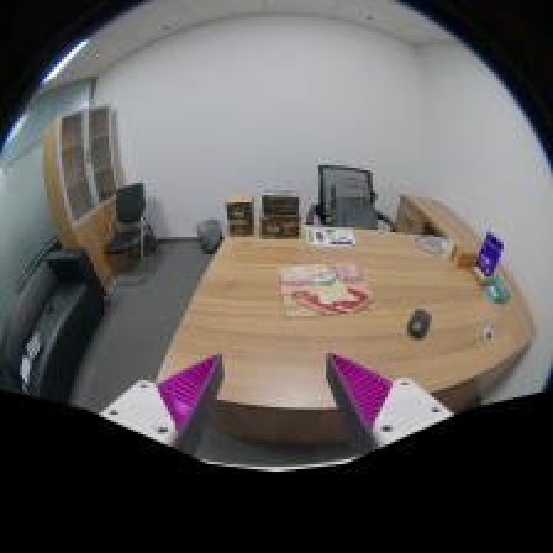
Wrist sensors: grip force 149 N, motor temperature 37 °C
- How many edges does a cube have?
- A cube has 12 edges.
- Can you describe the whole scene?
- A wooden desk stands in an office with white walls, with a printed mat, a dark computer mouse and some small boxes on it. A black mesh chair is behind the desk, and a cabinet, another chair and a black sofa are on the left. Two gripper fingers with magenta inner faces reach in from the bottom.
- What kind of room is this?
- An office
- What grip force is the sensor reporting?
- The sensor reports a grip force of 149 N.
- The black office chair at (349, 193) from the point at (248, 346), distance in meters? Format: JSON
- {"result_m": 1.29}
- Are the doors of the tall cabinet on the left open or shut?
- Shut
